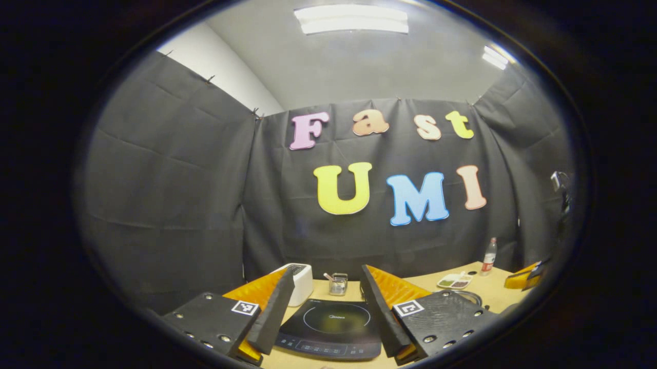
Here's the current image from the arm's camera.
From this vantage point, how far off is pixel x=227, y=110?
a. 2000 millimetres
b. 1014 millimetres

b

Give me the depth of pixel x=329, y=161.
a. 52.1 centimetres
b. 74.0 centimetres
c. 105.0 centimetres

c

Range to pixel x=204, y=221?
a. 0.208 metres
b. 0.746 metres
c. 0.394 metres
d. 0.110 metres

b

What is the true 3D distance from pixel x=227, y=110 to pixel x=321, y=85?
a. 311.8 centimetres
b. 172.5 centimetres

b

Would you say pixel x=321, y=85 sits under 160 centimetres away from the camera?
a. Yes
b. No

b

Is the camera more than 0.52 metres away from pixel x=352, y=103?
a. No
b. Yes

b

